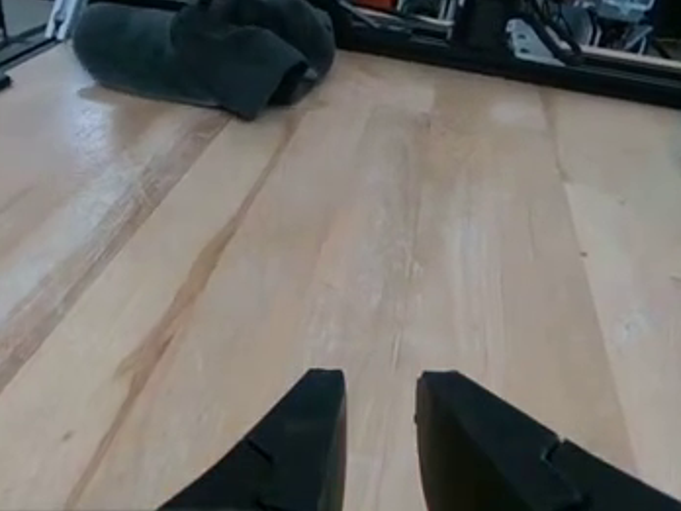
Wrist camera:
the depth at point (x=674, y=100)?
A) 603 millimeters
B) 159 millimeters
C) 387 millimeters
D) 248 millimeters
A

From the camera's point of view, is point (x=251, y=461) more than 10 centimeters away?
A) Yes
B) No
B

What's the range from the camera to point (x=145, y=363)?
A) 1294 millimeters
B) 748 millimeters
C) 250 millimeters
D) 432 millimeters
C

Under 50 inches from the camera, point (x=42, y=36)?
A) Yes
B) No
A

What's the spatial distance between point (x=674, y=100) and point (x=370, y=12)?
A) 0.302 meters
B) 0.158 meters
A

